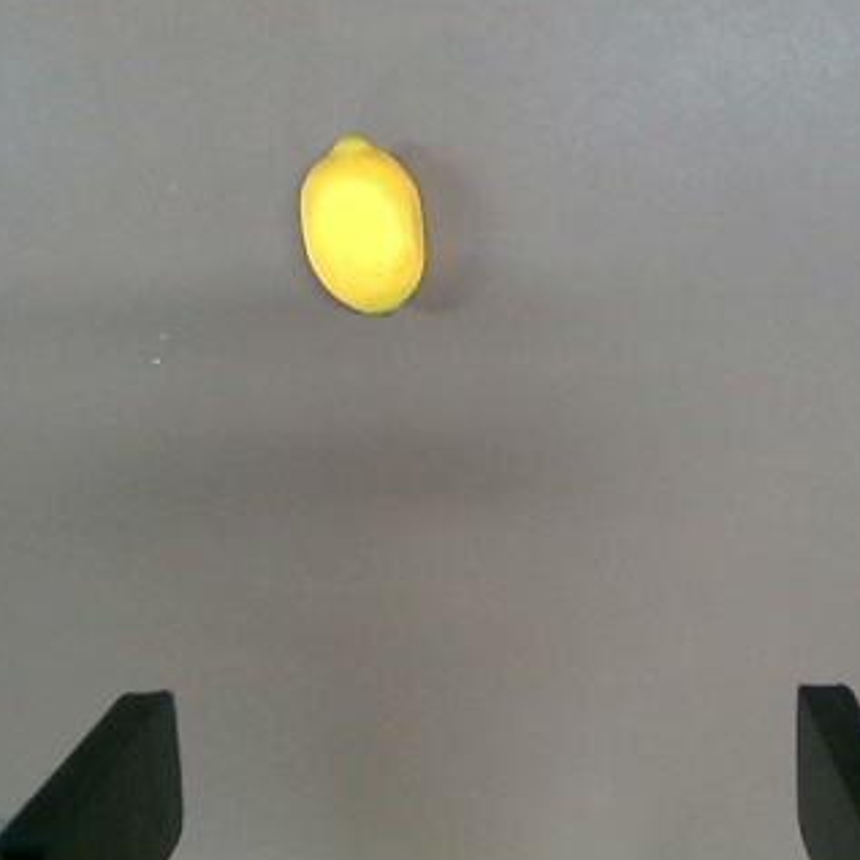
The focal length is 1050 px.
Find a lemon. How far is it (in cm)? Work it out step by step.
Position in the image: (362, 196)
Edges: (363, 139), (363, 310)
Size in pixels = 310 - 139 = 171 px
True size ~ 8.6 cm
Depth = focal length * true size / size in pixels = 1050 * 8.6 / 171 = 52.8 cm
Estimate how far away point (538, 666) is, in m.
0.61
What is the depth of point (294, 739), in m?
0.63
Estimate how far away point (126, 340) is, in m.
0.59
